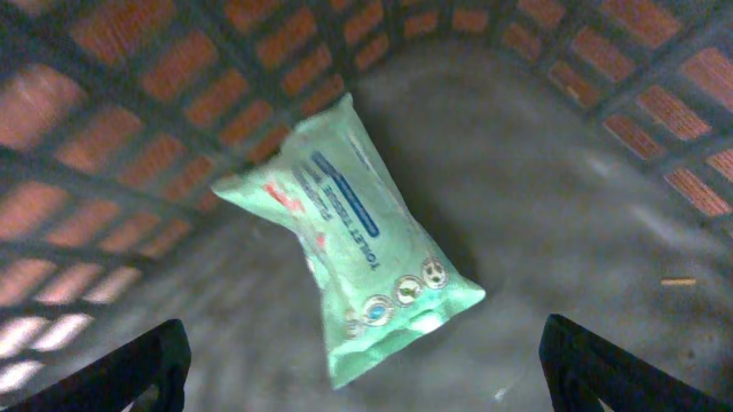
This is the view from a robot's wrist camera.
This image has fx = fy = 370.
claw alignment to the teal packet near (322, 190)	0.020 meters to the left, then 0.005 meters up
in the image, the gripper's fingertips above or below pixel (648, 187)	below
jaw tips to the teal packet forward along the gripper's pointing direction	0.082 meters
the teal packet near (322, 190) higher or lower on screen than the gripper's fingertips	higher
